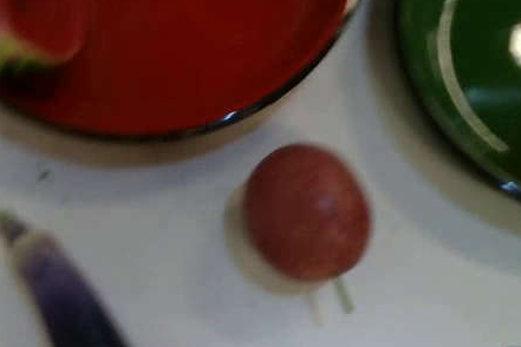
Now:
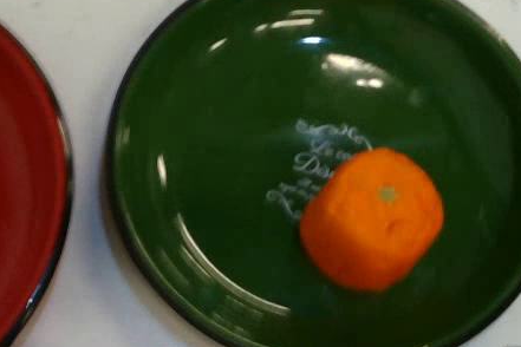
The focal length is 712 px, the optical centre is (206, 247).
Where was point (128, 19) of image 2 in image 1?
out of view
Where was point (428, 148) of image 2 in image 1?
out of view
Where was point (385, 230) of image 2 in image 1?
out of view
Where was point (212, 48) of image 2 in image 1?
out of view
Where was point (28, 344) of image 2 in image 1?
[274, 121]
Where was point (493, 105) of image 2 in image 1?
out of view
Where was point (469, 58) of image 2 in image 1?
out of view
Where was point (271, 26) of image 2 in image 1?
out of view
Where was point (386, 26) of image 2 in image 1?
out of view
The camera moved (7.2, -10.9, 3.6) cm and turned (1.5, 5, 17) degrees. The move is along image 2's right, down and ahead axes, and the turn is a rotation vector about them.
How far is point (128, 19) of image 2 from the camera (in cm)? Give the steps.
In image 1: out of view, so can't triangulate
Depth ≈ 41.7 cm
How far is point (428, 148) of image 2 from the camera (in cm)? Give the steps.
In image 1: out of view, so can't triangulate
Depth ≈ 39.1 cm
